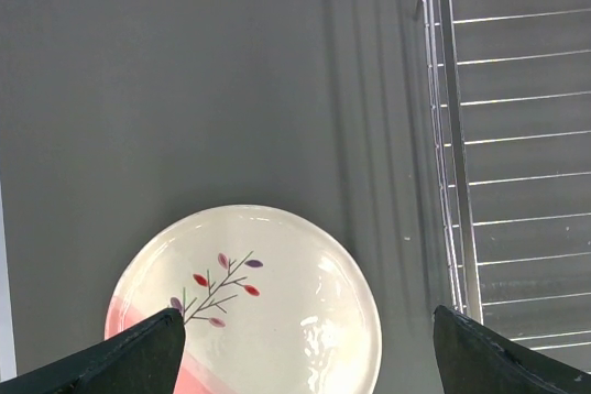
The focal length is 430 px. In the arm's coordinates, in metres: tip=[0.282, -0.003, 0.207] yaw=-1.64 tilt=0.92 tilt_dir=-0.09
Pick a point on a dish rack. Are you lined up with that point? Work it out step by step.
Dish rack: pixel (542, 80)
Where the gripper would land if lowered vertically: (303, 298)
Gap right in the image ≈ 0.192 m
Gap up in the image ≈ 0.172 m
Image right, in the arm's axes = (cos(yaw), sin(yaw)) = (cos(-1.64), sin(-1.64)) = (-0.069, -0.998)
Image up, in the arm's axes = (-sin(yaw), cos(yaw)) = (0.998, -0.069)
Move = gap right * image right + gap up * image up = 0.192 * (-0.069, -0.998) + 0.172 * (0.998, -0.069) = (0.158, -0.203) m
New position = tip + move = (0.282, -0.003) + (0.158, -0.203) = (0.440, -0.206) m
Distance to move = sqrt(0.158^2 + (-0.203)^2) = 0.257 m
Lined up (within 0.02 m)? 0.257 >= 0.02, so no
